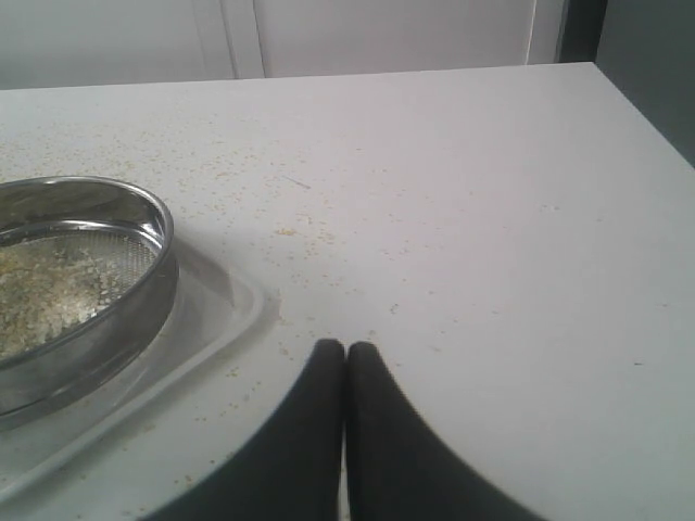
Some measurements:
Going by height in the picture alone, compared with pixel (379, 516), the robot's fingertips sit higher.
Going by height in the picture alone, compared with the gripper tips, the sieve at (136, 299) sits higher.
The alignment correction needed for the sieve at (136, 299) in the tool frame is 11.2 cm to the left and 6.2 cm down.
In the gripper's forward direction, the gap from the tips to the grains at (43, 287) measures 20.8 cm.
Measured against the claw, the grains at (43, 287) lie left.
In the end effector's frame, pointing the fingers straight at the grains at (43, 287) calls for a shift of 18.7 cm to the left and 7.6 cm down.
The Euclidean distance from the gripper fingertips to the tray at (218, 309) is 24.2 cm.
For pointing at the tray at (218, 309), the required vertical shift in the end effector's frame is down.
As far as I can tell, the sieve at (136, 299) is 29.4 cm from the camera.
